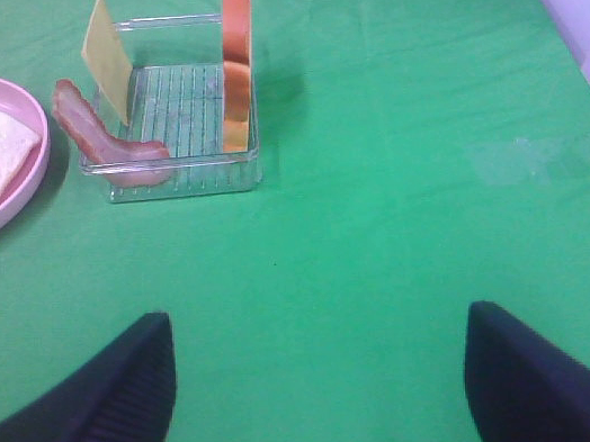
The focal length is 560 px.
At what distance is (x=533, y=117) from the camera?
0.498 m

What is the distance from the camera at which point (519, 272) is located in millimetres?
404

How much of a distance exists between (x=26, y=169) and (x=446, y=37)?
0.416 m

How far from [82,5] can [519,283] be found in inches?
20.91

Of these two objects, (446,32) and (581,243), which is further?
(446,32)

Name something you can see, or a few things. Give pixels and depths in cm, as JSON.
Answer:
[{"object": "cloth", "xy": [404, 174], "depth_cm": 46.4}]

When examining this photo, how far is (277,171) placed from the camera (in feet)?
1.546

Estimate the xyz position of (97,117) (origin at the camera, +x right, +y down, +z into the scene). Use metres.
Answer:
(-0.155, -0.082, 0.449)

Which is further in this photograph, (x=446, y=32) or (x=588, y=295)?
(x=446, y=32)

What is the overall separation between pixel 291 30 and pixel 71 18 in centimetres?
23.6

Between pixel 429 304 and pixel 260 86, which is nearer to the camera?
pixel 429 304

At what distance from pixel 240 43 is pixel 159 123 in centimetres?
14.7

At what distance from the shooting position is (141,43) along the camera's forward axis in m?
0.581

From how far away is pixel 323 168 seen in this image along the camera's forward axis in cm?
47.1

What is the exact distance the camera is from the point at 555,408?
0.082m

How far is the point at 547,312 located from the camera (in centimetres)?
38.5

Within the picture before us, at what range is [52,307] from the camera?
40.2 cm

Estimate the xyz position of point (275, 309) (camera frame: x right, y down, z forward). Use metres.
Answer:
(-0.014, 0.062, 0.395)
